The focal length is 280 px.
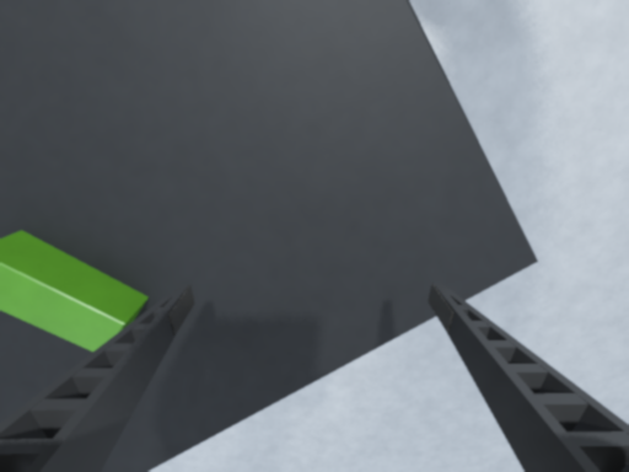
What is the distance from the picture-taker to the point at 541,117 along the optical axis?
71.1cm

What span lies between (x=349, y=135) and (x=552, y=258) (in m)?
1.038

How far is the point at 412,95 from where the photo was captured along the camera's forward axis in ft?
0.476

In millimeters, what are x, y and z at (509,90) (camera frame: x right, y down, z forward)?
(479, -358, 685)

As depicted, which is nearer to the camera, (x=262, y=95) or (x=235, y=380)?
(x=262, y=95)

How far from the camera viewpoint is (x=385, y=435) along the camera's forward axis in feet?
4.083

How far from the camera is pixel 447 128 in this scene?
15.2cm

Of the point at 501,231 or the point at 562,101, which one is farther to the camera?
the point at 562,101

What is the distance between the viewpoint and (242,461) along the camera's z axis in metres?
1.319

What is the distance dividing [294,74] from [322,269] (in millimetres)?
116

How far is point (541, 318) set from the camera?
3.209 feet

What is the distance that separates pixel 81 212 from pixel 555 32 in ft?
3.118

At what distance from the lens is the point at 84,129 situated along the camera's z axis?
151 mm

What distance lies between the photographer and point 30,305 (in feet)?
0.538

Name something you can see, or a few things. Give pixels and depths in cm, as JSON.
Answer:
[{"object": "block", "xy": [63, 293], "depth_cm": 16.2}]

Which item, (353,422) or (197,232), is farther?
(353,422)

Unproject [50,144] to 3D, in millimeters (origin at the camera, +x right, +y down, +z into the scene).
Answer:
(-146, -51, 154)

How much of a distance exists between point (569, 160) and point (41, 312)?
1067mm
